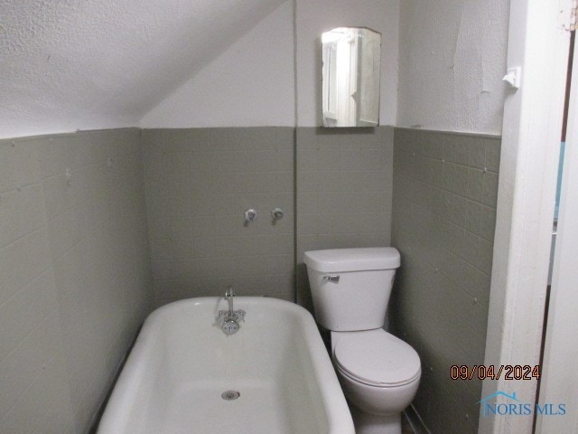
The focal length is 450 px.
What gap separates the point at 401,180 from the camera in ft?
7.61

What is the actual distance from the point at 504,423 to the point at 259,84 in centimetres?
185

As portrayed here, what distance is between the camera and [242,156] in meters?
2.41

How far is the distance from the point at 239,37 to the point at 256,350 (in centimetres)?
159

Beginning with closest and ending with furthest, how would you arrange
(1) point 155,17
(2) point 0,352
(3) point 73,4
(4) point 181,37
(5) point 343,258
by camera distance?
1. (3) point 73,4
2. (2) point 0,352
3. (1) point 155,17
4. (4) point 181,37
5. (5) point 343,258

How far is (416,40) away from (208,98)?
107 centimetres

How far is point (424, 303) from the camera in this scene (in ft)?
6.76

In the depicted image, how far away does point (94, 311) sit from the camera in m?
1.55

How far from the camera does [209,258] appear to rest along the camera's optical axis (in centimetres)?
249

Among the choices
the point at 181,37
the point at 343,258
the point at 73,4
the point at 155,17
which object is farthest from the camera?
the point at 343,258

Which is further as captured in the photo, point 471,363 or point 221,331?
point 221,331

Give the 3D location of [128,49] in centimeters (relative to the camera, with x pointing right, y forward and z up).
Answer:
(-42, 116, 43)

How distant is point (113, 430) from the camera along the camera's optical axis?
132 centimetres

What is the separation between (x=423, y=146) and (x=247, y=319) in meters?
1.20

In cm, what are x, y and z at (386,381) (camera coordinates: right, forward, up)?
(40, 183, -67)

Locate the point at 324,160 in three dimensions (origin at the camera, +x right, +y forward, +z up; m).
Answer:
(0.19, 2.41, 0.30)

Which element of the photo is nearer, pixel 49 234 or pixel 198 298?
pixel 49 234

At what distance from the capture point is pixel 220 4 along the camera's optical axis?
1.43 m

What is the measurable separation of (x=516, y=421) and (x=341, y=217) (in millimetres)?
1292

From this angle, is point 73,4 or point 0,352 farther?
point 0,352

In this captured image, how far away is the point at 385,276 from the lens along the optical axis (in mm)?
2266

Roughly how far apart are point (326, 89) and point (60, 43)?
1.59 meters

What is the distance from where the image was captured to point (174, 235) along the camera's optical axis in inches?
96.4
